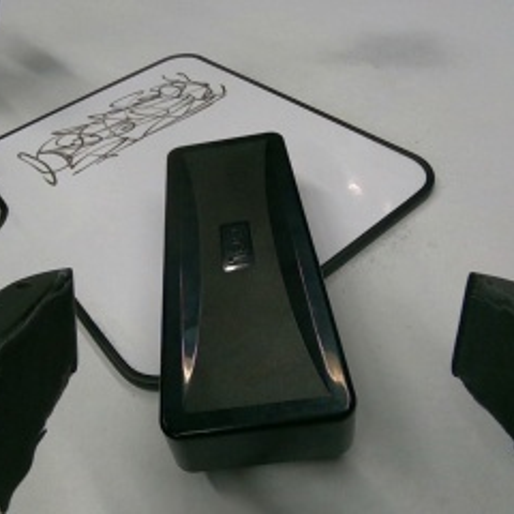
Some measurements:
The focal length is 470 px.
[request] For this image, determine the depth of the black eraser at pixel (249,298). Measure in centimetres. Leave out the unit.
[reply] 13.8
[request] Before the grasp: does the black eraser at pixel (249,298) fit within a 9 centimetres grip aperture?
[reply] yes
